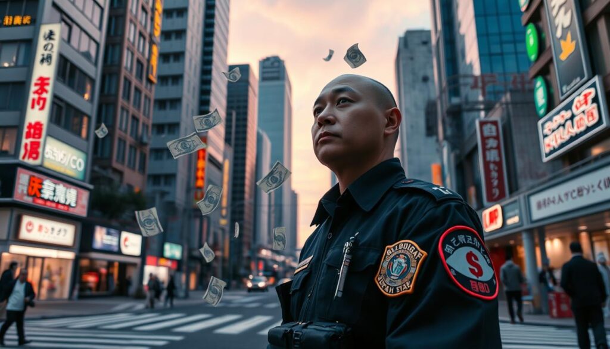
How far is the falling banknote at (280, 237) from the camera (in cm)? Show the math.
Edges: (279, 226), (279, 251)
Physical size ~ 16.8 cm
Size in pixels = 251 - 226 = 25 px
Focal length ~ 410 px
Distance = focal length * physical size / size in pixels = 410 * 16.8 / 25 = 275.5 cm
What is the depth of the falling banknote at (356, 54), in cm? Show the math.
Edges: (348, 47), (359, 67)
Physical size ~ 14.2 cm
Size in pixels = sqrt((359 - 348)**2 + (67 - 47)**2) = 23 px
Distance = focal length * physical size / size in pixels = 410 * 14.2 / 23 = 253.1 cm
